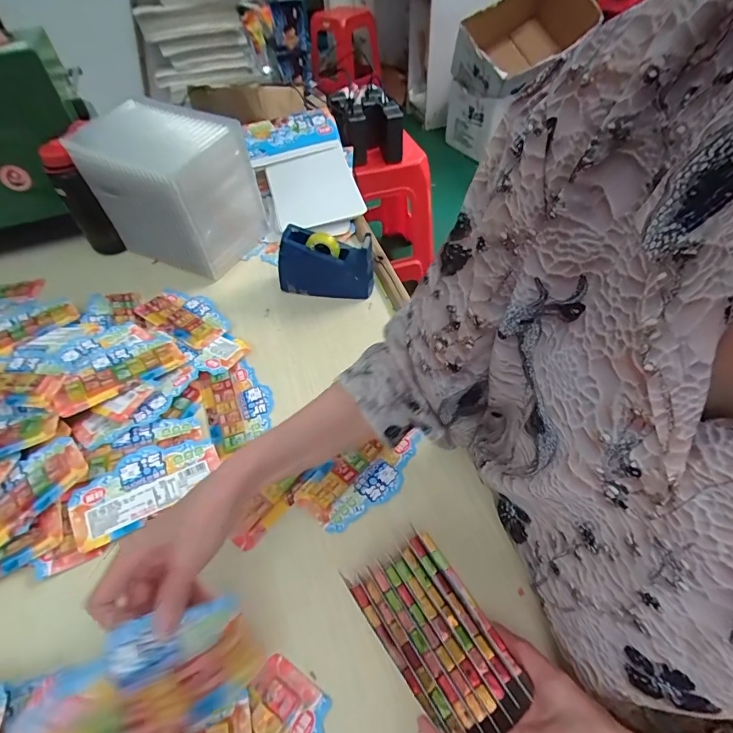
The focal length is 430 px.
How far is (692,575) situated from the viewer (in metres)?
0.204

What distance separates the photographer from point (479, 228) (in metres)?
0.299

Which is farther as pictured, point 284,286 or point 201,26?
point 201,26

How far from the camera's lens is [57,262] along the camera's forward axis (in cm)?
72.1

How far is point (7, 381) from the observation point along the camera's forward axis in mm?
490

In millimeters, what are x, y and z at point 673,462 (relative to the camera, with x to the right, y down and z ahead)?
(132, 41, 183)

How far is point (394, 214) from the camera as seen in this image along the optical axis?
5.361 feet

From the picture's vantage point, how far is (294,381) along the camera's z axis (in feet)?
1.816

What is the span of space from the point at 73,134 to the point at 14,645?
0.612 metres

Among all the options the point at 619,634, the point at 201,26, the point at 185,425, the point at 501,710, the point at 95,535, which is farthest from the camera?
the point at 201,26

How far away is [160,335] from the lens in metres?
0.581

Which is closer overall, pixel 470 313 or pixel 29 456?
pixel 470 313

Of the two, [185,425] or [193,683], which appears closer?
[193,683]

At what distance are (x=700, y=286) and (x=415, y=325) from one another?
0.749ft

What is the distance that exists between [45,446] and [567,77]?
0.543 m

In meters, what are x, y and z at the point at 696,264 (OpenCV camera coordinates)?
(0.126, -0.039, 0.162)

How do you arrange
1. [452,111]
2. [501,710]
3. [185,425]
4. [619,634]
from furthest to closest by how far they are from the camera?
[452,111] > [185,425] > [501,710] > [619,634]

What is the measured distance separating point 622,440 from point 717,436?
0.140 ft

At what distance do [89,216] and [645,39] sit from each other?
76.5 cm

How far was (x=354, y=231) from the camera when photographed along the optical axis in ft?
2.383

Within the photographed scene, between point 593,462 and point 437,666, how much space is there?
0.205 m

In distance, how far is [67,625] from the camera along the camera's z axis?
15.17 inches

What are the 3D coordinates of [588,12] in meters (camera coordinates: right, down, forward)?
(0.915, -1.456, 1.758)
